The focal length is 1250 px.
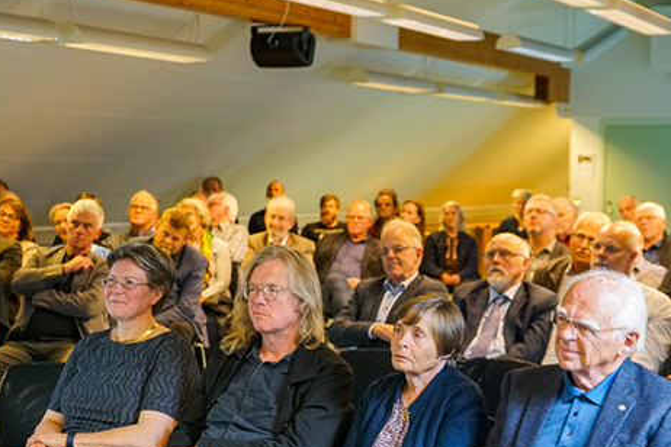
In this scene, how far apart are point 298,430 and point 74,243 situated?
2.98m

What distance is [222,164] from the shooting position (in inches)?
499

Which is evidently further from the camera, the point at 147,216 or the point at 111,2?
the point at 111,2

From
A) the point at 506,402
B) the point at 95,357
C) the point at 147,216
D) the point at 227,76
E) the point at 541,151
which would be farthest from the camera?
the point at 541,151

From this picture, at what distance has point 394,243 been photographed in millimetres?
5993

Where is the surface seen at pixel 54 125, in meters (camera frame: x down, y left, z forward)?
(-0.80, 2.31, 10.28)

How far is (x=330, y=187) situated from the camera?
14.7m

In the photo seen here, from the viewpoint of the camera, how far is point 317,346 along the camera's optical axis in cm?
371

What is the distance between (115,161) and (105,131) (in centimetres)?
61

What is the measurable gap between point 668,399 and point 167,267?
1.67m

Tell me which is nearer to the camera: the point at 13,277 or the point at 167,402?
the point at 167,402

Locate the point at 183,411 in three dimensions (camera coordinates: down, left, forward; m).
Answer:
(0.57, 0.46, 3.76)

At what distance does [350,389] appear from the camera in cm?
363

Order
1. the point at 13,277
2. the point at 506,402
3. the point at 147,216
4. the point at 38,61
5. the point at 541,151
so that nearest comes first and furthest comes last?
the point at 506,402 < the point at 13,277 < the point at 147,216 < the point at 38,61 < the point at 541,151

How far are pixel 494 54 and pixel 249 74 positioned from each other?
410 cm

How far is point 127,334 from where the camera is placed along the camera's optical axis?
392 centimetres

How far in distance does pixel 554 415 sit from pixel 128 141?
852cm

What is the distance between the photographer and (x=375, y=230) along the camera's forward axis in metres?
12.2

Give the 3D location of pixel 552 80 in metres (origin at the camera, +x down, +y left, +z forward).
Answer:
(-1.84, -2.80, 16.16)

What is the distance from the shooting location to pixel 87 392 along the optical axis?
386 cm

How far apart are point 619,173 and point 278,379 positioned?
1340cm

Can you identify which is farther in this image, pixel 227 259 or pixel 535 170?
pixel 535 170

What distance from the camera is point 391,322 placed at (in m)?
5.87
